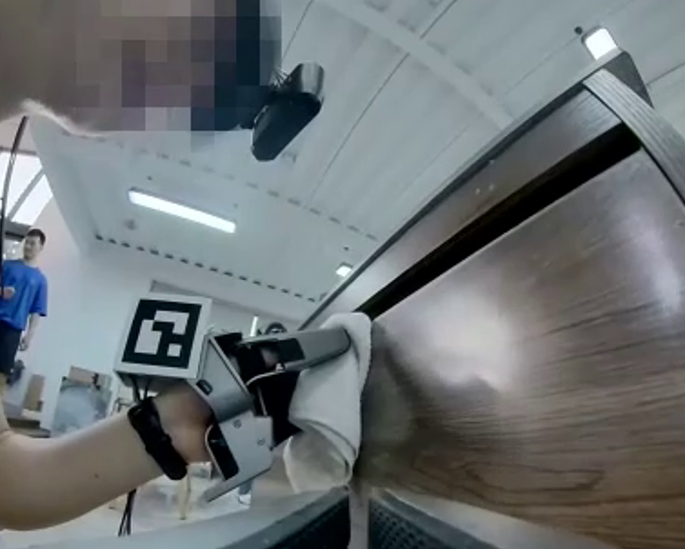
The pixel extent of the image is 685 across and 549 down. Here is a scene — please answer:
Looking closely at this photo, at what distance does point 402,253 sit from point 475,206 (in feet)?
0.283

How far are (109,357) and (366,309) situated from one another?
457.4cm

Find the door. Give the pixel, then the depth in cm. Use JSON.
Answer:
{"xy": [589, 359], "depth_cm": 9.1}

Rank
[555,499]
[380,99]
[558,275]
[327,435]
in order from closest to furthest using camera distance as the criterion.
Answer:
[555,499]
[558,275]
[327,435]
[380,99]

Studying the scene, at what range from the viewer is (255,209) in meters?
3.266

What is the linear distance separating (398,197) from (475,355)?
2969mm

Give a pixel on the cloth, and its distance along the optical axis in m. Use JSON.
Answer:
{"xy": [326, 384], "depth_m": 0.229}

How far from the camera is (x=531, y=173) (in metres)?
0.159

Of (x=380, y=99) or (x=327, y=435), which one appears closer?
(x=327, y=435)

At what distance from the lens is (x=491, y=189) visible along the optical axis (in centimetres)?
18.8

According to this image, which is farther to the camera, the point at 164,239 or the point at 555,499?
the point at 164,239

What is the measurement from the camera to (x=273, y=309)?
4733 mm

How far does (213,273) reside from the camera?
14.666ft

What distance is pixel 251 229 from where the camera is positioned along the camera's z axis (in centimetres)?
356.0

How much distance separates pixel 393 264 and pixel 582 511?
24.3 cm

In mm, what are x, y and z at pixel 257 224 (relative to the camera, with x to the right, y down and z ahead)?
(-1055, -644, 3475)

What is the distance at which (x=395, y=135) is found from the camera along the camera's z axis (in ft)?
7.843

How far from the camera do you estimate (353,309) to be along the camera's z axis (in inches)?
12.58

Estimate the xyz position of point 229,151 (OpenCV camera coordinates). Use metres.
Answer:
(-1.079, -1.227, 2.640)
